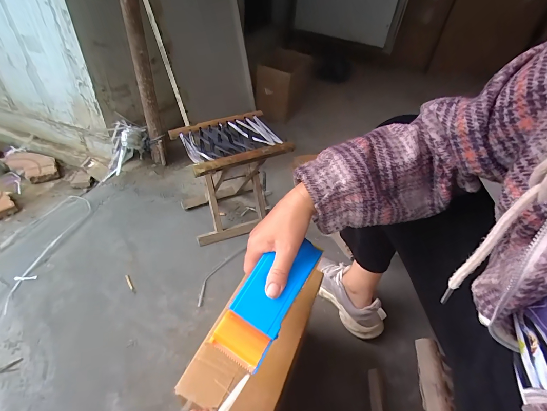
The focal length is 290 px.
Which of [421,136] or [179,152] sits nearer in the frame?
[421,136]

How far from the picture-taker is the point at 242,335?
0.31 meters

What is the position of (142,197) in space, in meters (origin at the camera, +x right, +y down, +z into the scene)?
(-0.435, -0.026, 0.958)

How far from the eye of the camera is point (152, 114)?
96.9 centimetres

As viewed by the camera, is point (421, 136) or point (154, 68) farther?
point (154, 68)

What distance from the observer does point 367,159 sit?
0.34 metres

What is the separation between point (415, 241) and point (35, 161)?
128.4 centimetres

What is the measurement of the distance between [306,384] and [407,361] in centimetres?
23.0

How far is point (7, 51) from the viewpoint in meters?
0.92

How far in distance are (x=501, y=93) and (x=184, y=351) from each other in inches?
26.95

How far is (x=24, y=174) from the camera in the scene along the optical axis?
1036 mm

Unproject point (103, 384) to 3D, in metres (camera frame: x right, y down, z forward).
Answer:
(-0.335, 0.351, 0.569)

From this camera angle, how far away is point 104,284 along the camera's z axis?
2.355ft

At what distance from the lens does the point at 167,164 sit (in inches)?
42.89

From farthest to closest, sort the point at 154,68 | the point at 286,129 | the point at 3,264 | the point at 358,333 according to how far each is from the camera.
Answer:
1. the point at 286,129
2. the point at 154,68
3. the point at 3,264
4. the point at 358,333

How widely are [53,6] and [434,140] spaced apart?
3.256 feet

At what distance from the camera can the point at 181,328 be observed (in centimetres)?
66.4

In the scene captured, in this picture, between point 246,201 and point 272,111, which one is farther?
point 272,111

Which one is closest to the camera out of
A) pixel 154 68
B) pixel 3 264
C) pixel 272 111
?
pixel 3 264

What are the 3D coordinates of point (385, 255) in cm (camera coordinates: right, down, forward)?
(24.1, 10.7, 62.0)

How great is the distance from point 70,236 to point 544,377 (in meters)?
0.98

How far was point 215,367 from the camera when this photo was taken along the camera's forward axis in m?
0.40

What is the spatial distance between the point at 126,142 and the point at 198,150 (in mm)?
409
